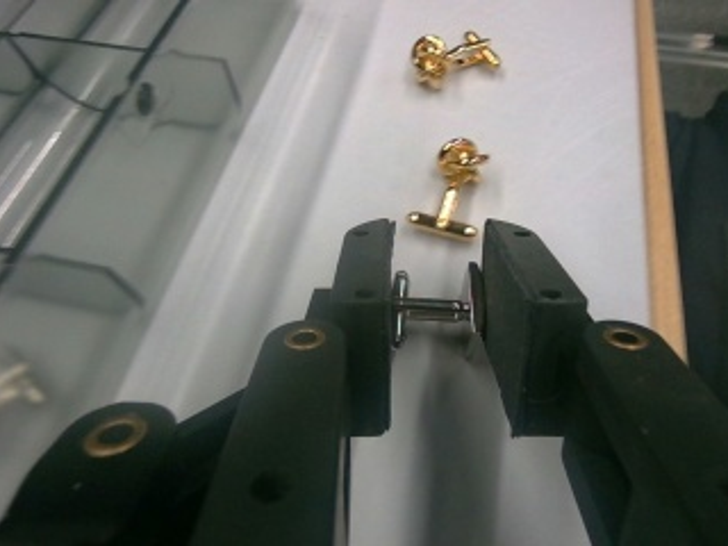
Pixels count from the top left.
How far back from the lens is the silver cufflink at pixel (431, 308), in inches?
4.0 inches
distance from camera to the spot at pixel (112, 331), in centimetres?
11.8 centimetres
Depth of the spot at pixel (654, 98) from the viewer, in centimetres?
14.0 centimetres
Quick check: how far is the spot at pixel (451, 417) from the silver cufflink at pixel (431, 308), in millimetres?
24 millimetres
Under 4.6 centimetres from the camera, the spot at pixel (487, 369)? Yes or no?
No
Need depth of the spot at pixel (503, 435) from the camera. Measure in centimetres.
10.0 centimetres
